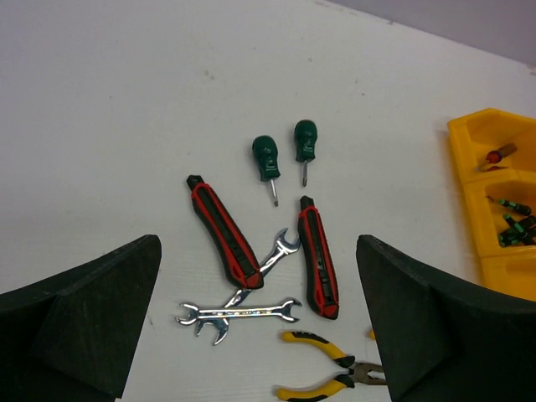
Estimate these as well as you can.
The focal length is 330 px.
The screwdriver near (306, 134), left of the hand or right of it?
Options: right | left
right
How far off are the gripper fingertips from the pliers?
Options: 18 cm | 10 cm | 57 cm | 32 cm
32 cm
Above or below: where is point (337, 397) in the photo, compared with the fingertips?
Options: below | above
below
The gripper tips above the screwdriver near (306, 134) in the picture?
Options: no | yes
no
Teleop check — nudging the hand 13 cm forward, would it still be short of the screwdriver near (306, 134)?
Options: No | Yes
Yes
